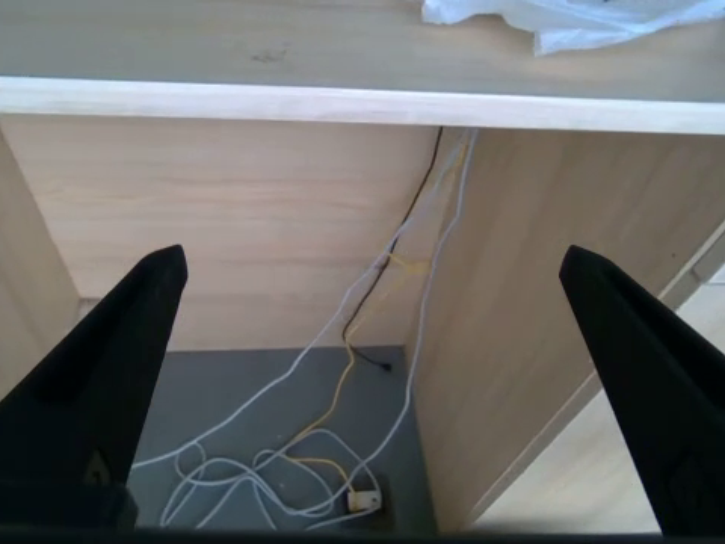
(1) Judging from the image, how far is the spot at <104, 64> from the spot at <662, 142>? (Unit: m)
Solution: about 0.44 m
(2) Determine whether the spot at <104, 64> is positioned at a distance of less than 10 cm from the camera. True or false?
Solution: false
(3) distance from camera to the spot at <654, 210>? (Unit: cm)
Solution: about 45 cm
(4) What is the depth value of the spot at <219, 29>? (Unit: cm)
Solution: about 27 cm
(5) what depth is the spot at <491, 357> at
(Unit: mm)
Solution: about 769 mm
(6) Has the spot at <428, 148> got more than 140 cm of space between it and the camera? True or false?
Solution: false
